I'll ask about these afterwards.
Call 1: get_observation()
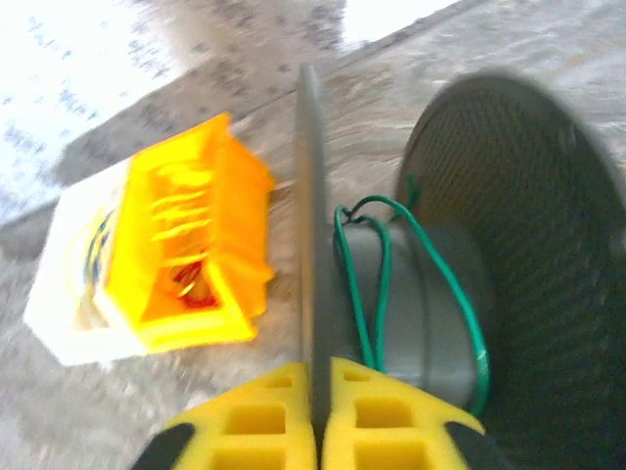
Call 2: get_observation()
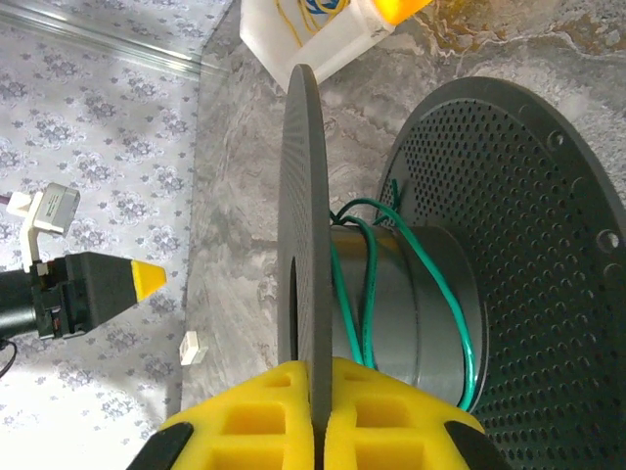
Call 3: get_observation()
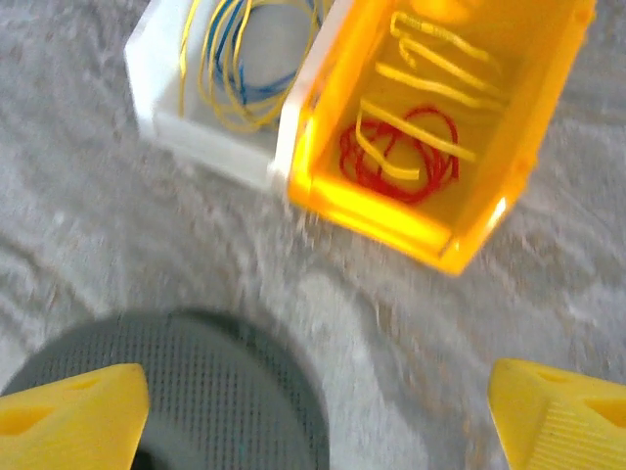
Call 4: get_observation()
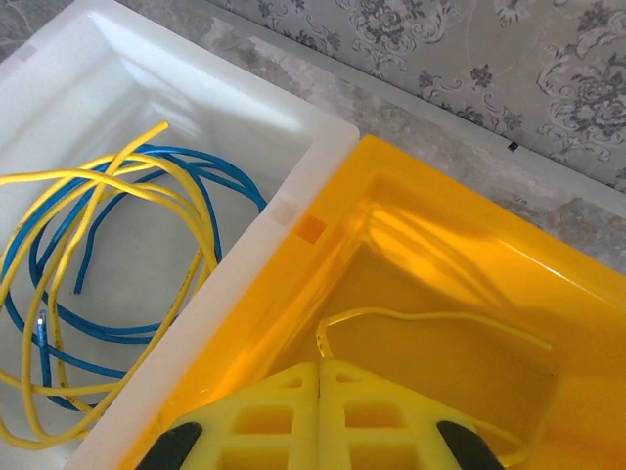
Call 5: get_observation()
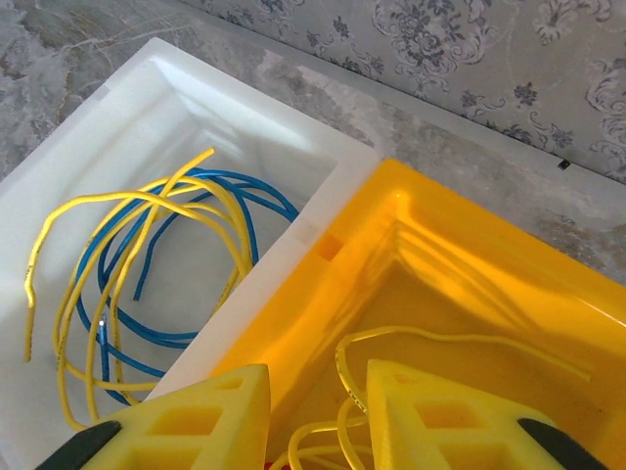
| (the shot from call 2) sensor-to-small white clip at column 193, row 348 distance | 59.5 cm |
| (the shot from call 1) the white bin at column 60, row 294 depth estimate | 38.5 cm |
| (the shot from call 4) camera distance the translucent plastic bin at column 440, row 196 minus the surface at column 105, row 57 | -4.3 cm |
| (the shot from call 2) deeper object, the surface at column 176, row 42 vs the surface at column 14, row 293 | the surface at column 176, row 42 |
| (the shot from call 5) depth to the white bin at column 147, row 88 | 16.4 cm |
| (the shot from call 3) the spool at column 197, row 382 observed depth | 20.5 cm |
